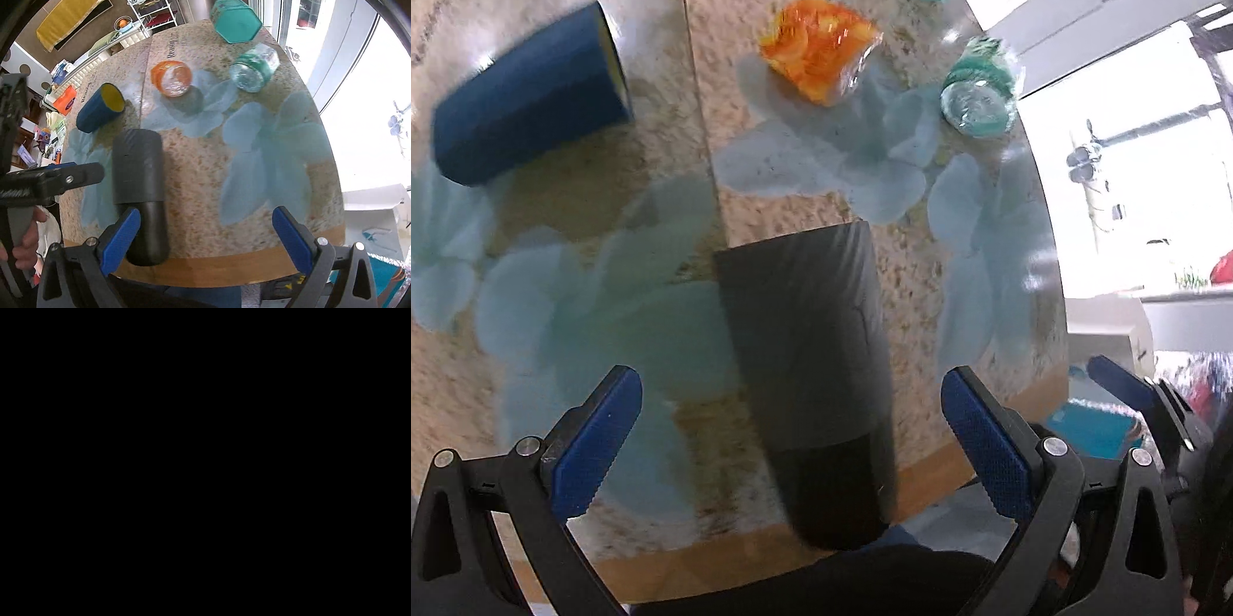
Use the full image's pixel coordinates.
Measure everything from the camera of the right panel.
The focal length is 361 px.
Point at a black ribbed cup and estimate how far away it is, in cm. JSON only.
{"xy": [810, 340], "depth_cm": 14.2}
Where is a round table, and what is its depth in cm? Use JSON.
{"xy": [747, 25], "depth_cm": 22.1}
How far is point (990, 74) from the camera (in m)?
0.214
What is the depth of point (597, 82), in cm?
13.2
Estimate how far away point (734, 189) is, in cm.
21.1
